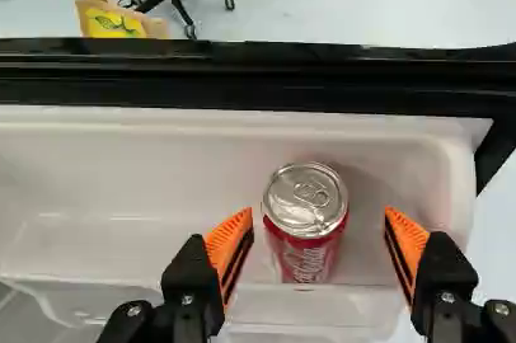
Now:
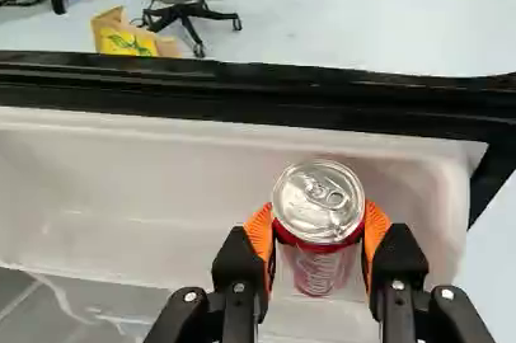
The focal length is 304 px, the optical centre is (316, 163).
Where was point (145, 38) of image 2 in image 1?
[132, 19]
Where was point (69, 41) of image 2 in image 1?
[55, 23]
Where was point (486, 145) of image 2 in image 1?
moved
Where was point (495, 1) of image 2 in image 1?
out of view
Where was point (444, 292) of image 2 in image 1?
moved
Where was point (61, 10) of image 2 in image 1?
out of view
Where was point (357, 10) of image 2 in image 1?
out of view
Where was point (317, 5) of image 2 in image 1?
out of view
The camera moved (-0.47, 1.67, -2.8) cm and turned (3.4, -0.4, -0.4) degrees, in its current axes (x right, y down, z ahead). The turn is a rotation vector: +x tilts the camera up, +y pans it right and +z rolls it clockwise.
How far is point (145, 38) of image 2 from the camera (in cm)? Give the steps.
Match in image 1: (132, 19)
Lens distortion: small
With the camera's turn undone = (132, 19) rotated by (-3.4, 0.4, 0.4) degrees = (140, 40)
Parallax in x = 140 - 145 = -5 px, too small to triangulate
Estimated depth ≈ 129.6 cm
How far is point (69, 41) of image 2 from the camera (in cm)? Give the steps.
Match in image 1: (55, 23)
Lens distortion: too large to triangulate
Estimated depth ≈ 186.1 cm
